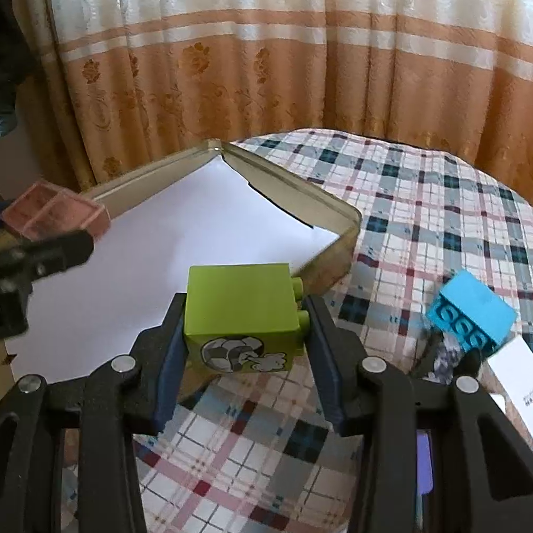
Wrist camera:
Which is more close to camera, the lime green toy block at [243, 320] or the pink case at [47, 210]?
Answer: The lime green toy block is closest.
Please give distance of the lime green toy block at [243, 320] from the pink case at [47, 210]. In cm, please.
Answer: Best guess: 13.6 cm.
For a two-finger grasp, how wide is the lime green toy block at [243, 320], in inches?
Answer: Roughly 1.6 in.
